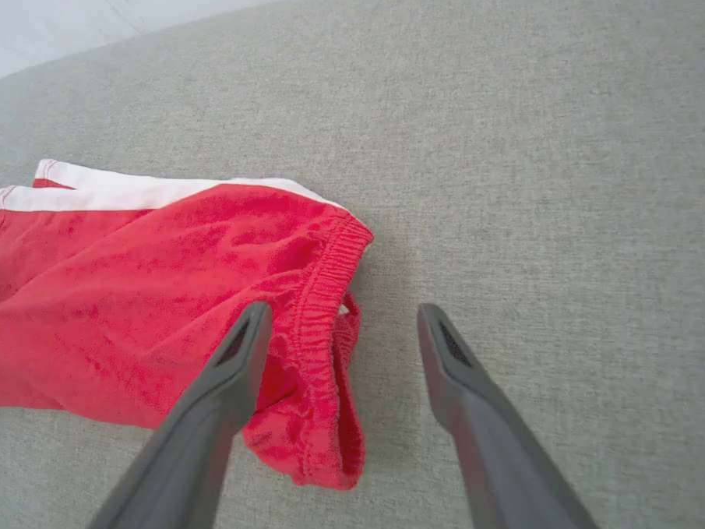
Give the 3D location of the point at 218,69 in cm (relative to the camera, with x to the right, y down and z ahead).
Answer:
(-11.0, -16.0, 32.2)

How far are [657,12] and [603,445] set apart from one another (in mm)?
248

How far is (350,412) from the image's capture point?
147mm

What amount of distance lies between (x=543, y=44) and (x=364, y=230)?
0.548 feet

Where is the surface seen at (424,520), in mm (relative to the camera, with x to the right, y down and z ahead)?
(28, 99, 140)

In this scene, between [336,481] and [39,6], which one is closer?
[336,481]

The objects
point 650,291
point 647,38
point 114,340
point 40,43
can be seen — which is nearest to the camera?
point 650,291

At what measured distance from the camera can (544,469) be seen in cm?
6.1

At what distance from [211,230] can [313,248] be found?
59 millimetres

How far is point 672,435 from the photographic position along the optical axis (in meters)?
0.130

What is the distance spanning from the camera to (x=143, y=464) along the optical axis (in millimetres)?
60

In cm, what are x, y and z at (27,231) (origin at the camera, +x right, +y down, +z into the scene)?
(-23.4, -2.4, 26.8)

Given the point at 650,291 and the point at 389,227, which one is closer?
the point at 650,291

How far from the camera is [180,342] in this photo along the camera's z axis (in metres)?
0.167

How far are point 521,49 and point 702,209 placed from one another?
13.7 centimetres

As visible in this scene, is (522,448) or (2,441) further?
(2,441)

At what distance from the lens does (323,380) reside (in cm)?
13.9

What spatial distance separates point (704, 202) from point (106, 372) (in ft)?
0.952

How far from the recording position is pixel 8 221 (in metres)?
0.284

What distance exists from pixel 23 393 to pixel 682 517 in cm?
32.4

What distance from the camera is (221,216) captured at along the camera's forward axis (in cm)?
20.4

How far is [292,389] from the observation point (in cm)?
15.1

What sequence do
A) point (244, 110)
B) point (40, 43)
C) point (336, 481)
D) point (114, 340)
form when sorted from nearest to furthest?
point (336, 481) → point (114, 340) → point (244, 110) → point (40, 43)
